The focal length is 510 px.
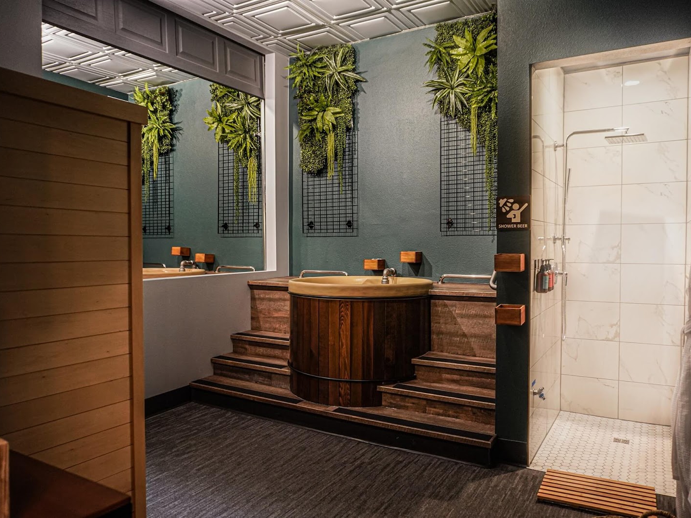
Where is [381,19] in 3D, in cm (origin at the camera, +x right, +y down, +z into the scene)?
(29, -196, 419)

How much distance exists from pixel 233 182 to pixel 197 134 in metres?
0.58

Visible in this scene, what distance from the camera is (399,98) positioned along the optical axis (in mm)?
4450

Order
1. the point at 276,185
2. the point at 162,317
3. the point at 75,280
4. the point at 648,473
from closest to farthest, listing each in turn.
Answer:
the point at 75,280 < the point at 648,473 < the point at 162,317 < the point at 276,185

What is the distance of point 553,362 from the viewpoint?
352 centimetres

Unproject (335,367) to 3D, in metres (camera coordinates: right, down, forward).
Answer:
(-0.06, 0.72, 3.42)

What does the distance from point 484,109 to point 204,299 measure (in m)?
2.68

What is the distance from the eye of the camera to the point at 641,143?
11.2 feet

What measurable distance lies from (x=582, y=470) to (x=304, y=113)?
3.64 m

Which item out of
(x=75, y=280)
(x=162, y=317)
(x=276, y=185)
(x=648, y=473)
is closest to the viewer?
(x=75, y=280)

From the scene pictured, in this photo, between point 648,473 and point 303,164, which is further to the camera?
point 303,164

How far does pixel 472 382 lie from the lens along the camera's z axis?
3311 mm

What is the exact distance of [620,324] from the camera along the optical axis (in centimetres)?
355

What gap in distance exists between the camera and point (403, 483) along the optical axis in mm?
2657

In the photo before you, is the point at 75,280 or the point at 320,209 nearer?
the point at 75,280

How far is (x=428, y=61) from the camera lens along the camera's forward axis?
14.0 feet

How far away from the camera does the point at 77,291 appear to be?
1.70 m

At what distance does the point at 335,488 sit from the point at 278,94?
3.60 metres

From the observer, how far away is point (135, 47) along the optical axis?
12.1ft

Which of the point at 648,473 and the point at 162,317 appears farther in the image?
the point at 162,317

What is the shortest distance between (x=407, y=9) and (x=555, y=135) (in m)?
1.58

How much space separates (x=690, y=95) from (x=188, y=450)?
383 centimetres

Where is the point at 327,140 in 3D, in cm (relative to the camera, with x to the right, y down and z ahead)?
(-17, -110, 477)
